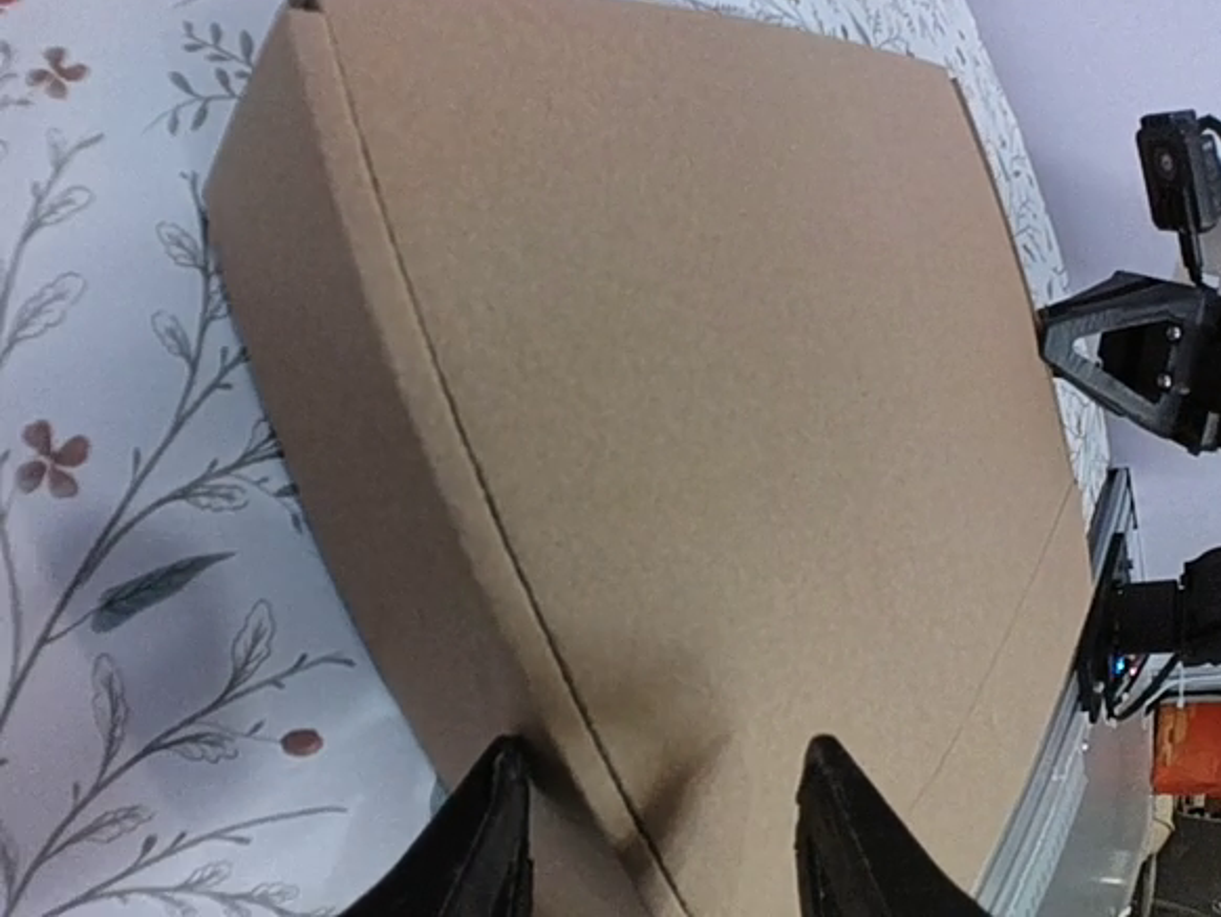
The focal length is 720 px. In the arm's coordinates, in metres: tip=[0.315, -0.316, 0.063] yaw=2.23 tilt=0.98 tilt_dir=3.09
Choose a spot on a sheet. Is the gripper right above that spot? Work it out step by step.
Sheet: at (212, 754)
Spot straight below the gripper: (658, 770)
Gap right in the picture ≈ -0.052 m
Gap up in the picture ≈ -0.009 m, after correcting for the viewing angle (in raw pixels, the point is above the landing spot)
Picture right, in the arm's axes = (cos(yaw), sin(yaw)) = (cos(2.23), sin(2.23)) = (-0.612, 0.790)
Picture up, in the arm's axes = (-sin(yaw), cos(yaw)) = (-0.790, -0.612)
Move = gap right · picture right + gap up · picture up = -0.052 · (-0.612, 0.790) + (-0.009) · (-0.790, -0.612) = (0.039, -0.036) m
Goal = tip + move = (0.315, -0.316) + (0.039, -0.036) = (0.354, -0.352) m
Length of the move = √(0.039² + (-0.036)²) = 0.053 m
Lined up (within 0.02 m)? 0.053 ≥ 0.02, so no
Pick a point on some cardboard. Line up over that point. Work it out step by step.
Cardboard: at (632, 303)
Spot straight below the gripper: (658, 770)
Gap right in the picture ≈ -0.006 m
Gap up in the picture ≈ 0.069 m
Picture right, in the arm's axes = (cos(yaw), sin(yaw)) = (cos(2.23), sin(2.23)) = (-0.612, 0.790)
Picture up, in the arm's axes = (-sin(yaw), cos(yaw)) = (-0.790, -0.612)
Move = gap right · picture right + gap up · picture up = -0.006 · (-0.612, 0.790) + 0.069 · (-0.790, -0.612) = (-0.051, -0.047) m
Goal = tip + move = (0.315, -0.316) + (-0.051, -0.047) = (0.264, -0.363) m
Length of the move = √((-0.051)² + (-0.047)²) = 0.069 m
Lined up to begin with (within 0.02 m)? 0.069 ≥ 0.02, so no
